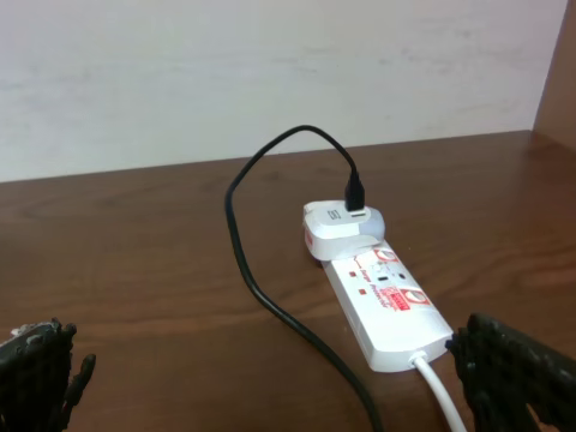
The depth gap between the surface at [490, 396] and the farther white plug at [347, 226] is 26.2 centimetres.
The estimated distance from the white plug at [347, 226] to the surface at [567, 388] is 28.4 centimetres.
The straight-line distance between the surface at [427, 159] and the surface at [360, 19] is 22.6 centimetres.
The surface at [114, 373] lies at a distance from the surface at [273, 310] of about 13.4 centimetres.
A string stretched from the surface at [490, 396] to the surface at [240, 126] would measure 55.9 centimetres.
